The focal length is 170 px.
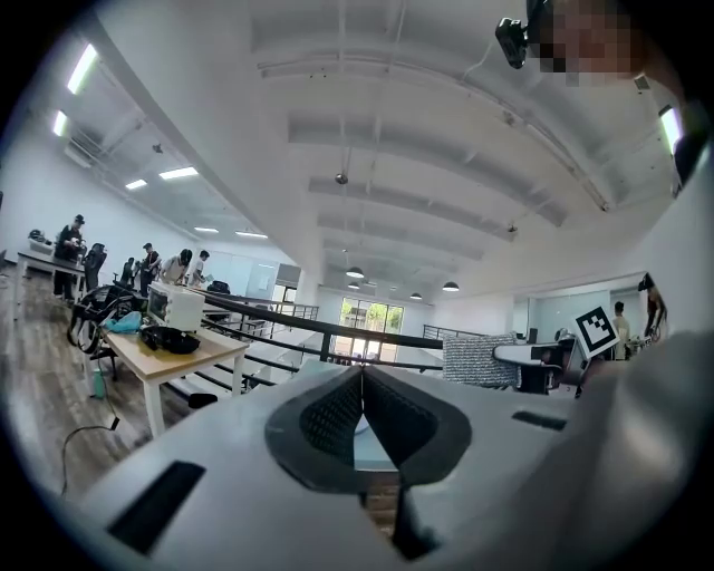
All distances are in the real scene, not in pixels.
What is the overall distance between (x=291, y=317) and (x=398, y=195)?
12.079ft

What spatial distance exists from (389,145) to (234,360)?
338.0 centimetres

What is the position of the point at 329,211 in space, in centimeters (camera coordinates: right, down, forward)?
(-82.5, -204.6, 444.1)

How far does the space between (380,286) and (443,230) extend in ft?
11.536

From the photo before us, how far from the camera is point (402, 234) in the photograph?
496.4cm

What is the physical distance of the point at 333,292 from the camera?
22.725 feet

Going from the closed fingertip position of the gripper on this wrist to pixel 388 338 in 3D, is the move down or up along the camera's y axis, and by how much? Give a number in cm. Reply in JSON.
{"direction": "down", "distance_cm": 37.5}

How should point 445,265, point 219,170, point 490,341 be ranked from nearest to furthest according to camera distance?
point 490,341 < point 219,170 < point 445,265

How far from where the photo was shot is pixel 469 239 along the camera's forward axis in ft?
14.715

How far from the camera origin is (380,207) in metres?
4.019

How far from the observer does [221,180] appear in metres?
1.338

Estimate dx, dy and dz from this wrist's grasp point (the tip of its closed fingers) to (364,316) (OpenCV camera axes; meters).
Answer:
(0.189, 1.207, 6.525)

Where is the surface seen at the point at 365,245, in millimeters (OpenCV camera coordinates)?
(215, -1379, 5891)

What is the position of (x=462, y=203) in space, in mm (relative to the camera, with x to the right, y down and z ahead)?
(2396, -1891, 3348)

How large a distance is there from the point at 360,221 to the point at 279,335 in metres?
3.801

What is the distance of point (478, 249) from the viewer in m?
4.901

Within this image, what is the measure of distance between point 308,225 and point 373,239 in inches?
82.74

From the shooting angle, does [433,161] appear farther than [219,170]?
Yes

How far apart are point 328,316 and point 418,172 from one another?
18.546 ft

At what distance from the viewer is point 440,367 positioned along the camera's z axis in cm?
128.4

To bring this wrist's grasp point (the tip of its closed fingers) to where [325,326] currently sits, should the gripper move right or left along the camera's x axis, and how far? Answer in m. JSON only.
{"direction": "left", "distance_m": 0.272}

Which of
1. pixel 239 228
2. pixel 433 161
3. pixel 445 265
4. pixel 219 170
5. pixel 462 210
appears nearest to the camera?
pixel 219 170

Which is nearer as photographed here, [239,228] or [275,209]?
[275,209]

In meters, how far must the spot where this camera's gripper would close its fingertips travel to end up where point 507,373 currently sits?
0.246

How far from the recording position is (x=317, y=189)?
3565 millimetres

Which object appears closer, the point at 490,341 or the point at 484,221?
the point at 490,341

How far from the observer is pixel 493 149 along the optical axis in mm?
1869
